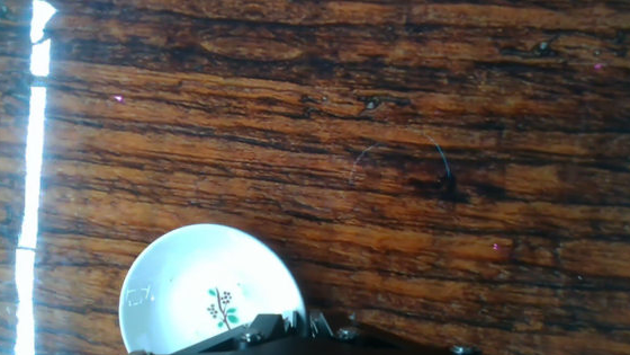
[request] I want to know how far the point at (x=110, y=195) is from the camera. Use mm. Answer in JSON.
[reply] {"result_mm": 287}
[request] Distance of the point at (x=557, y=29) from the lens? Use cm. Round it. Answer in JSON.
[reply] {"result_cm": 24}
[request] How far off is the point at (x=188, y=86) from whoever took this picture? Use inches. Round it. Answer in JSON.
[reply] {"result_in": 11}
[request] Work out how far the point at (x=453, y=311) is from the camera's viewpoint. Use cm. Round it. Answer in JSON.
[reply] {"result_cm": 26}
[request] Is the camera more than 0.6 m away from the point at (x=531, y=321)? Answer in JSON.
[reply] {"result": false}
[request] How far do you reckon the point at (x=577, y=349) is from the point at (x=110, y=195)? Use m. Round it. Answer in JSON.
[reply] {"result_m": 0.26}
